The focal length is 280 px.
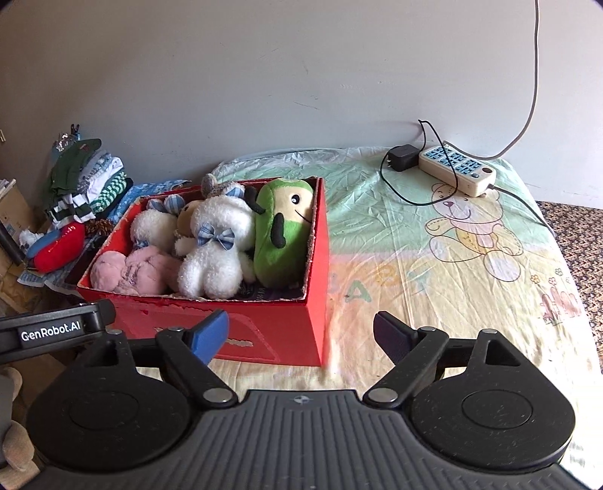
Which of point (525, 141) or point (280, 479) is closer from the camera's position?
point (280, 479)

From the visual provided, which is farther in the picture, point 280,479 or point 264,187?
point 264,187

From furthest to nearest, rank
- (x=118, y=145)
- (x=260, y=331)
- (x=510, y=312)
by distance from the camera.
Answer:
(x=118, y=145)
(x=510, y=312)
(x=260, y=331)

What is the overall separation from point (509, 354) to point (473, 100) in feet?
2.108

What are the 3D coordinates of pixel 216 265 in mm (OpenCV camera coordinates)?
(-85, 20, 269)

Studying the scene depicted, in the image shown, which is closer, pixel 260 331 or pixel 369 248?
pixel 260 331

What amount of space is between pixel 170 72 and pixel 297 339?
0.712 m

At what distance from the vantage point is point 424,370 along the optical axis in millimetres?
66

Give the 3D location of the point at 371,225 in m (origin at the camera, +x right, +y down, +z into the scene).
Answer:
(0.112, -0.031, 0.454)

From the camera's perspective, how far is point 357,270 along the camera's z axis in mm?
391

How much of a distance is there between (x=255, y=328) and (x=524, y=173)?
2.499ft

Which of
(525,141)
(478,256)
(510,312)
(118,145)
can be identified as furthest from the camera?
(118,145)

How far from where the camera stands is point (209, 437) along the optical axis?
0.042m

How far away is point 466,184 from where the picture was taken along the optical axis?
18.05 inches

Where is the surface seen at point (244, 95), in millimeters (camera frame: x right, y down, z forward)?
(-141, -359, 602)

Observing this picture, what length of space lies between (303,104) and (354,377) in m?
0.569

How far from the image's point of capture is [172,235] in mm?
347

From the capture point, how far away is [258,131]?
0.664m

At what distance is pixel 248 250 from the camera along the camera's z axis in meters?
0.303

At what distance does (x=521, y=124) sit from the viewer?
484mm

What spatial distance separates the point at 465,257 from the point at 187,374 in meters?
0.412

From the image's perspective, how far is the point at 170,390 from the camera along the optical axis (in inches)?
2.13

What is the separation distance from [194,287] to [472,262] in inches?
14.59
